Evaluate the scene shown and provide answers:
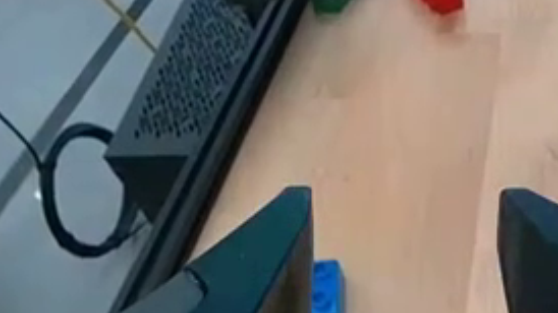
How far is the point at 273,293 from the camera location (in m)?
0.076

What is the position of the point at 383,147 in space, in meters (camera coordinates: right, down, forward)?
(0.065, -0.006, 0.404)

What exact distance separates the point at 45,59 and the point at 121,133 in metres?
1.383

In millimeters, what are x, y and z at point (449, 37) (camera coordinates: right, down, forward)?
(121, -84, 454)

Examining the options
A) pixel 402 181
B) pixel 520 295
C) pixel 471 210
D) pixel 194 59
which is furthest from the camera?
pixel 194 59

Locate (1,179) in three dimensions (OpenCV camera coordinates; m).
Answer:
(-0.725, 0.058, 1.826)

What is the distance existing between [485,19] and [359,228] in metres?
0.194

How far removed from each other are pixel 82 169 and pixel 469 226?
1.470 m

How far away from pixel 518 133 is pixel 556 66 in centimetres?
6.3

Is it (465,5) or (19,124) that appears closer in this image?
(465,5)

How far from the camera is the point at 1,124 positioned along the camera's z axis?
6.524 ft

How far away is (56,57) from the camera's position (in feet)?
7.066

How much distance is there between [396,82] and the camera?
1.438 feet

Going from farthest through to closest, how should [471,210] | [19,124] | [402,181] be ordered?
[19,124] → [402,181] → [471,210]

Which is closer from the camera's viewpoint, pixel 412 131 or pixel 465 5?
pixel 412 131

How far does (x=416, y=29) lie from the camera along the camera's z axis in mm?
468

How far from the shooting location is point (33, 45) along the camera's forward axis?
2.235m

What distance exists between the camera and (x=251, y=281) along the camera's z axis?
7.4 cm

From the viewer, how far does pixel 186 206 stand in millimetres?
396

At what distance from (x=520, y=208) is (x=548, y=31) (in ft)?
1.249

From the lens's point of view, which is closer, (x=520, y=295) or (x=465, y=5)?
(x=520, y=295)

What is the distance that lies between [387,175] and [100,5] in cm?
209.2

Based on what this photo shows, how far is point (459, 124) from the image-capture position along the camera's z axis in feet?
1.306
